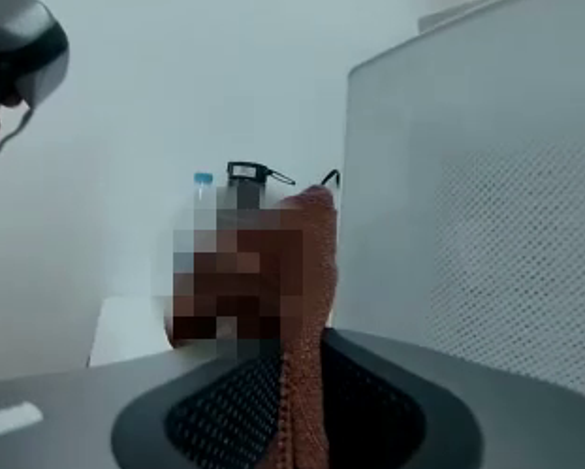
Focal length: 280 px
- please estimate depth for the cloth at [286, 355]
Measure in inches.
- 4.1 inches.
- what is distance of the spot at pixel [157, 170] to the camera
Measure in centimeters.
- 47.2 centimeters.
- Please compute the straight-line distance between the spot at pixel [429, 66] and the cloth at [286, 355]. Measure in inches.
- 5.4 inches.
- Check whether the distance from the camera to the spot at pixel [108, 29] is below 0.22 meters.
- Nope.
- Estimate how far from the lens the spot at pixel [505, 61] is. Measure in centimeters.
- 7.8 centimeters.
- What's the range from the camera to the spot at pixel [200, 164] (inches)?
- 20.0 inches.
